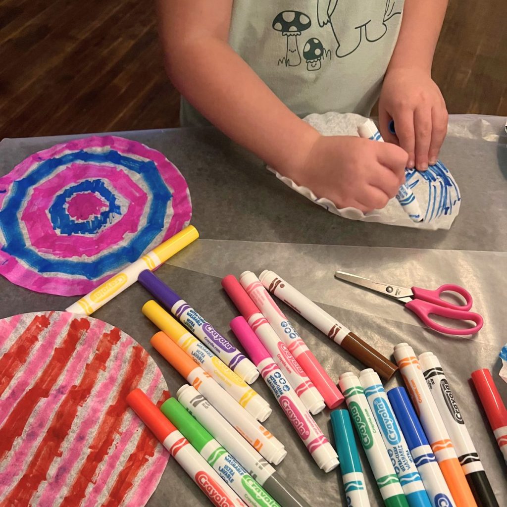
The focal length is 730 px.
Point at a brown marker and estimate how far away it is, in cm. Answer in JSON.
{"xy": [328, 324], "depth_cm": 56.8}
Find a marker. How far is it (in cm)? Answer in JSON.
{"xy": [287, 398], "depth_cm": 52.9}
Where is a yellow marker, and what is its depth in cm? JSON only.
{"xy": [209, 361], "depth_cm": 54.7}
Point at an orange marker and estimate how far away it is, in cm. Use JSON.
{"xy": [220, 400], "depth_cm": 53.0}
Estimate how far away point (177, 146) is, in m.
0.70
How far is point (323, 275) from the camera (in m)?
0.61
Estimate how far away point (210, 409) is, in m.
0.53
